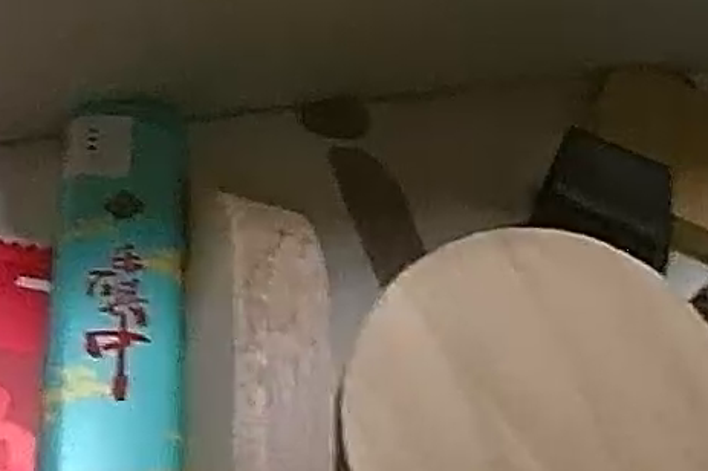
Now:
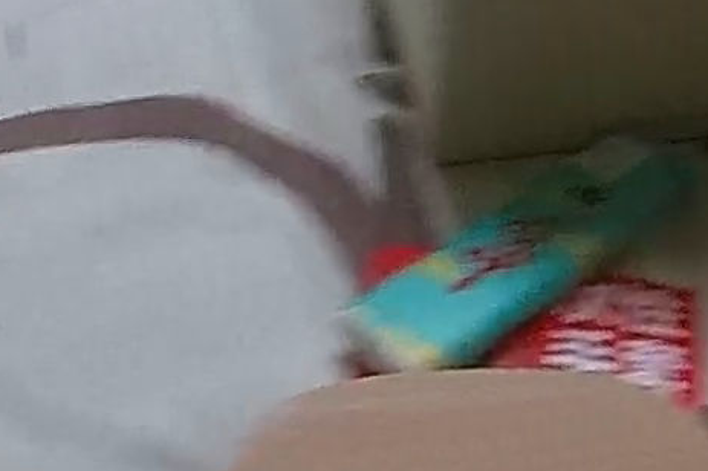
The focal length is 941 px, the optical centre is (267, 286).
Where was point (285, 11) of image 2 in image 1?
out of view
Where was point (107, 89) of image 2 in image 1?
out of view
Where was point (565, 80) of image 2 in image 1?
[118, 52]
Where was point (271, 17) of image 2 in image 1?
out of view
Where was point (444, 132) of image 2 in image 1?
out of view
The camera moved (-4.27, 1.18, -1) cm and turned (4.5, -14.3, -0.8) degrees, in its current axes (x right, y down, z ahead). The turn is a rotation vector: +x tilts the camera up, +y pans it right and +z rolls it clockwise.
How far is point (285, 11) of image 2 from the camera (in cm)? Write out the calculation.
Match in image 1: out of view, so can't triangulate
Depth by eye ≈ 22.0 cm
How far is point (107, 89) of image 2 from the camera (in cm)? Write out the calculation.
Match in image 1: out of view, so can't triangulate
Depth by eye ≈ 20.7 cm
